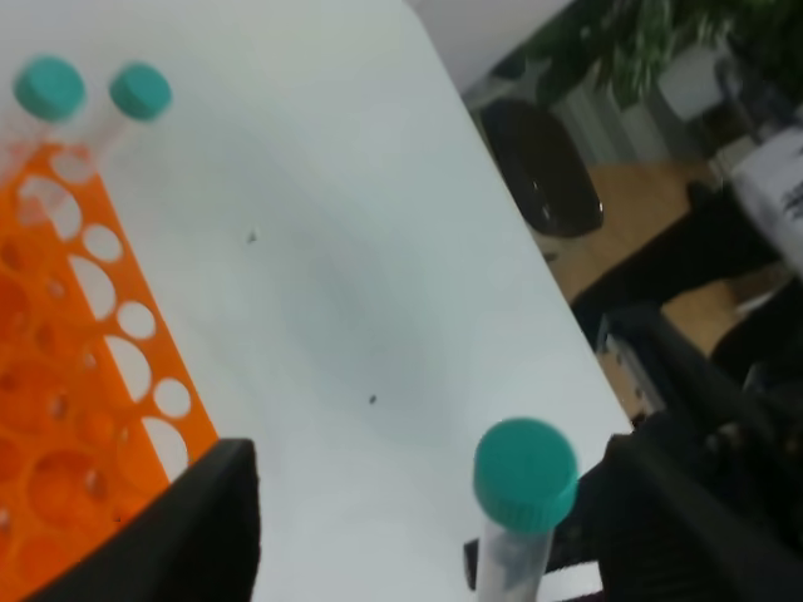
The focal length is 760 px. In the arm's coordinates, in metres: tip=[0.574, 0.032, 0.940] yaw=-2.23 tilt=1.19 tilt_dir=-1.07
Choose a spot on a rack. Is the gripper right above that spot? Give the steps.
Rack: at (75, 378)
Going straight down, the gripper lands: below the image
Error right in the image: about 0.013 m
Error up in the image: about 0.110 m
Image right, in the arm's axes = (cos(yaw), sin(yaw)) = (cos(-2.23), sin(-2.23)) = (-0.612, -0.790)
Image up, in the arm's axes = (-sin(yaw), cos(yaw)) = (0.790, -0.612)
Move = error right * image right + error up * image up = 0.013 * (-0.612, -0.790) + 0.110 * (0.790, -0.612) = (0.079, -0.078) m
Goal = tip + move = (0.574, 0.032) + (0.079, -0.078) = (0.653, -0.046) m
Length of the move = sqrt(0.079^2 + (-0.078)^2) = 0.111 m
Lined up (within 0.02 m)? 0.111 >= 0.02, so no
